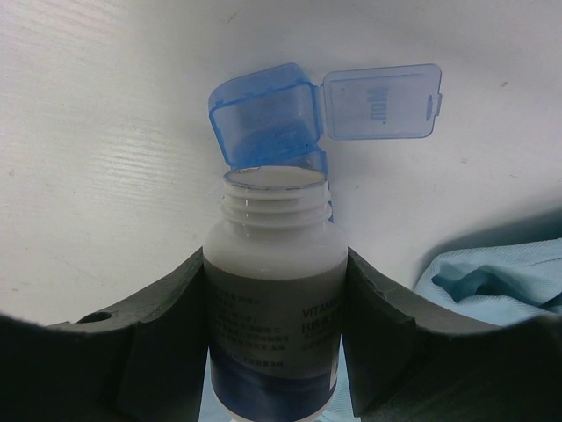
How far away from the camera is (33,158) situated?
0.138 metres

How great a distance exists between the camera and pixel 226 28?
12.0cm

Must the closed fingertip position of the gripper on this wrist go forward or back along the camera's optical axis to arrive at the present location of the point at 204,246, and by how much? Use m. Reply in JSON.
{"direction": "back", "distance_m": 0.035}

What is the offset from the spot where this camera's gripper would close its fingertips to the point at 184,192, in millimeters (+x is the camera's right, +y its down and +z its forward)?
(-44, -27, 16)

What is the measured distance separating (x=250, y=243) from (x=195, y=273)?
0.023m

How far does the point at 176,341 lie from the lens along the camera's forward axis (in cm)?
8.7

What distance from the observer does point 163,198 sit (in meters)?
0.165

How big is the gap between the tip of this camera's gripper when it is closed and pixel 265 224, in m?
0.053

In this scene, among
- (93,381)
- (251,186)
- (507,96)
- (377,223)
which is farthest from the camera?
(377,223)

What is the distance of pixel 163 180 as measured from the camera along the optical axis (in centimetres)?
15.8

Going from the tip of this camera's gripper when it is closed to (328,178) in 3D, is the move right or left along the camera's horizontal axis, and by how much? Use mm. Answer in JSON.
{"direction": "right", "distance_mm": 27}

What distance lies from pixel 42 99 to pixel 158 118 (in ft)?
0.132

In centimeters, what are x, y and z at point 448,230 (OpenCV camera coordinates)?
(11.3, 1.3, 23.0)

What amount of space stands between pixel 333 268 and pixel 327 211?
0.059 ft

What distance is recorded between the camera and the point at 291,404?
111 mm

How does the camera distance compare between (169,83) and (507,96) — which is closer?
(169,83)

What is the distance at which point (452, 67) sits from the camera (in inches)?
5.82

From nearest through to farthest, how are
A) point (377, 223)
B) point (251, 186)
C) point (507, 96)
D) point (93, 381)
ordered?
point (93, 381) → point (251, 186) → point (507, 96) → point (377, 223)

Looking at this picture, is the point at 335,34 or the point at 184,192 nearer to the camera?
the point at 335,34

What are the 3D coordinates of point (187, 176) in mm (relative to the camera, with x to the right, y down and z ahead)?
(-43, -17, 159)

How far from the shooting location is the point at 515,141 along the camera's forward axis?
7.32 inches

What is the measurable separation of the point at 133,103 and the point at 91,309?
5.65 inches

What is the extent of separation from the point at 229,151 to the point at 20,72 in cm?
7.6

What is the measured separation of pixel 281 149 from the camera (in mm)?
134

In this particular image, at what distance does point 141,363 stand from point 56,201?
12.0 centimetres

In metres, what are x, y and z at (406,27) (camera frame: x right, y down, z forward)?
(0.049, -0.072, 0.132)

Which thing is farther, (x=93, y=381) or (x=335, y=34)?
(x=335, y=34)
